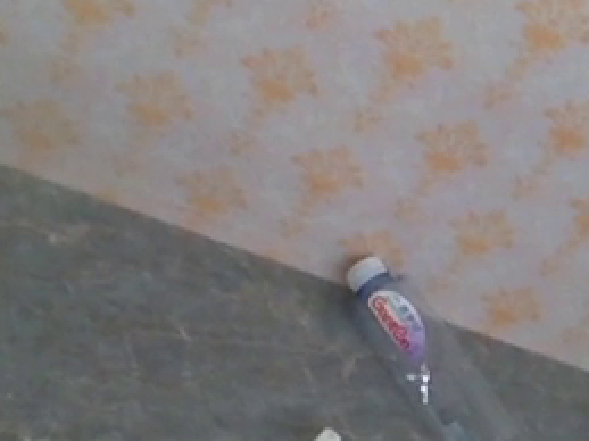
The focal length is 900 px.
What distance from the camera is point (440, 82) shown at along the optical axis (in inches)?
24.95

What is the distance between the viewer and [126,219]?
0.697 metres

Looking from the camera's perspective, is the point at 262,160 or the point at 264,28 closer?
the point at 264,28

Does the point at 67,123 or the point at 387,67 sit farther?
the point at 67,123

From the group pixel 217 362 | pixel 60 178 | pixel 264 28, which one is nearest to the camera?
pixel 264 28

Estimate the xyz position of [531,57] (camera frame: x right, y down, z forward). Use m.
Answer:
(0.164, -0.113, 0.618)

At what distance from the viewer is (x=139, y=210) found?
28.03 inches

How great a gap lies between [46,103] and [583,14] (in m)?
0.384

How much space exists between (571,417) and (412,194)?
0.257m

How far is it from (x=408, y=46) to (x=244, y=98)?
0.123m

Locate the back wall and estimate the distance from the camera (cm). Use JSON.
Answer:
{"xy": [546, 135], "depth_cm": 66.4}

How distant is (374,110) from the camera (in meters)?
0.652

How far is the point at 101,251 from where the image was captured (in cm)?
66.5

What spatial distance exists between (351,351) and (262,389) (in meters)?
0.098

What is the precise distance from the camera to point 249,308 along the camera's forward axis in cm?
69.6

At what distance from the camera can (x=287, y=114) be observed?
0.656 meters

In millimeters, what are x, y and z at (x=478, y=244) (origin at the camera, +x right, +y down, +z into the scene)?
(152, 19, 741)

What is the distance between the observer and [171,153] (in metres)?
0.683
